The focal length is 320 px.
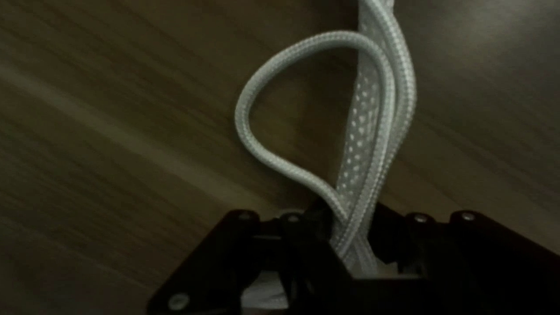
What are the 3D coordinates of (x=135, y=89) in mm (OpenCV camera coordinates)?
(-67, -32, 150)

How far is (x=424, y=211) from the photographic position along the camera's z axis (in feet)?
0.57

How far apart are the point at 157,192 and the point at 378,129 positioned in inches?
4.43

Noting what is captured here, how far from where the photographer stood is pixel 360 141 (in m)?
0.14

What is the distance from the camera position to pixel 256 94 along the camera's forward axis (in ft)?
0.49

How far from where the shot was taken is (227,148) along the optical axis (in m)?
0.16

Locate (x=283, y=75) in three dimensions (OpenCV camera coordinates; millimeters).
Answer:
(1, -38, 150)

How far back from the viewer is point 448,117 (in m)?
0.16

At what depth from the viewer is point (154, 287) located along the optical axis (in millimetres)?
183

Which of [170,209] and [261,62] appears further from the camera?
[170,209]

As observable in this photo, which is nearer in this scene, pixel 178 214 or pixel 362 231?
pixel 362 231

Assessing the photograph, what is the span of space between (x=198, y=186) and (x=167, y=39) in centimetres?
7.1

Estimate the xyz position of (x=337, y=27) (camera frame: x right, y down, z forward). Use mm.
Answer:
(26, -58, 144)

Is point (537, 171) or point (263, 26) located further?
point (537, 171)

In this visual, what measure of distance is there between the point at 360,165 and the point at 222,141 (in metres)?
0.07

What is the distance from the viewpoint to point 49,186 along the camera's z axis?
6.42 inches

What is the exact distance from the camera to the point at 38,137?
156 mm

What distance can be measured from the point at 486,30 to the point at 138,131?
0.17m

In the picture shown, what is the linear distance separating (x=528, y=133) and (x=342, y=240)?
11.0 cm

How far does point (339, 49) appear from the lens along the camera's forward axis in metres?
0.15

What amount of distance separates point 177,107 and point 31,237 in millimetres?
108
